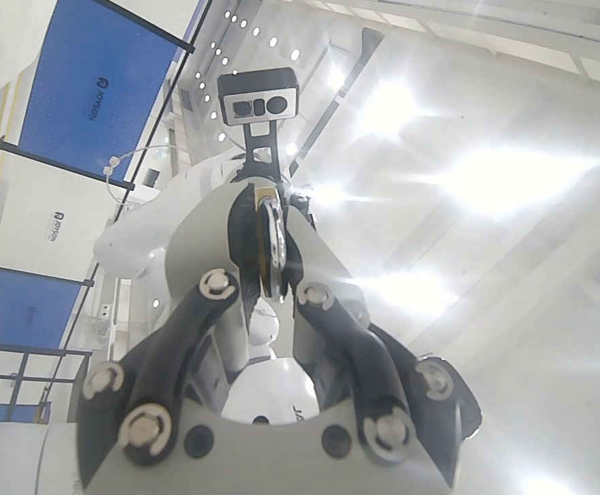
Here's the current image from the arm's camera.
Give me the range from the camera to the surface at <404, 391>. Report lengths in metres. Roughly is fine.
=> 0.08 metres
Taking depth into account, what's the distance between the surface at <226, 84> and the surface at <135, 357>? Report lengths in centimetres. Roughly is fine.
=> 24 centimetres
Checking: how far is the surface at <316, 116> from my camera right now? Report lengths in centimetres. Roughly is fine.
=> 603 centimetres
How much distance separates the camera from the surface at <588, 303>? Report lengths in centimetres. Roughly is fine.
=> 368 centimetres
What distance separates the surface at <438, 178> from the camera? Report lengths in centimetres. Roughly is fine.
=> 466 centimetres
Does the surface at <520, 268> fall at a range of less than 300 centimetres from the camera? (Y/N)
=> N
